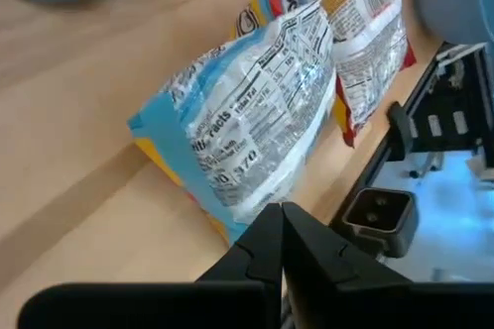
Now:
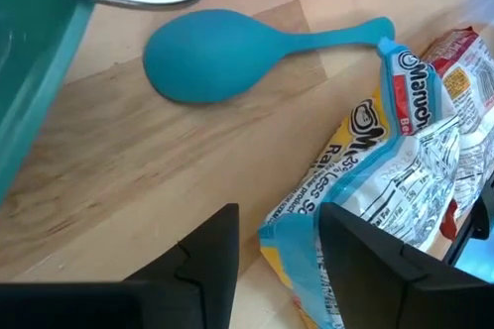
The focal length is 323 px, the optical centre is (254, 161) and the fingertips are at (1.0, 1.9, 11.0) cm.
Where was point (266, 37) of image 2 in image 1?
out of view
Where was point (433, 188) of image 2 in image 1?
[304, 73]
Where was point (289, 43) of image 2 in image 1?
out of view
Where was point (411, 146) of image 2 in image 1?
[274, 30]
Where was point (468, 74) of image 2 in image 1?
out of view
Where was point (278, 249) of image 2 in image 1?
[151, 138]
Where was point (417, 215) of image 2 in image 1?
[289, 98]
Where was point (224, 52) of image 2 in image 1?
out of view
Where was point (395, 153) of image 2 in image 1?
[261, 38]
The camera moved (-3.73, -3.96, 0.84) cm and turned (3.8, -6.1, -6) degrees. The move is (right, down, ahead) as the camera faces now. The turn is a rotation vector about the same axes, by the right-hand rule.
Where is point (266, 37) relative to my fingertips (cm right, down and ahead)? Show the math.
Match in image 1: out of view, so can't triangulate
Depth by eye ≈ 13.9 cm
Right of the camera = (x - centre x) * depth / focal length = (266 - 254) * 13.9 / 323 = 0.5 cm
Down from the camera = (y - centre y) * depth / focal length = (37 - 161) * 13.9 / 323 = -5.3 cm
Offset = (right, down, depth) - fingertips = (0.5, -5.3, 13.9) - (1.0, 1.9, 11.0) = (-0.5, -7.2, 2.9) cm
Is that point where the fingertips would close? no
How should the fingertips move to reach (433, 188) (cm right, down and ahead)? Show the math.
Match in image 1: (304, 73)
Lens distortion: small
Corrected for the turn = (304, 73) rotated by (-3.8, 6.1, 6) degrees = (347, 101)
Shift in y = 101 - 188 = -87 px
Pixels from centre = 101 - 161 = -60 px
Depth = (focal length * move down - pixels from centre * move ahead) / shift = (323 * (-3.96) - (-60) * 0.84) / (-87) = (-1279.08 - (-50.4)) / (-87) = -1228.68 / (-87) = 14.1 cm
Right of the camera = (x - centre x) * depth / focal length = (433 - 254) * 14.1 / 323 = 7.8 cm
Down from the camera = (y - centre y) * depth / focal length = (188 - 161) * 14.1 / 323 = 1.2 cm
Offset = (right, down, depth) - fingertips = (7.8, 1.2, 14.1) - (1.0, 1.9, 11.0) = (6.8, -0.7, 3.1) cm
Is that point where the fingertips would close? no
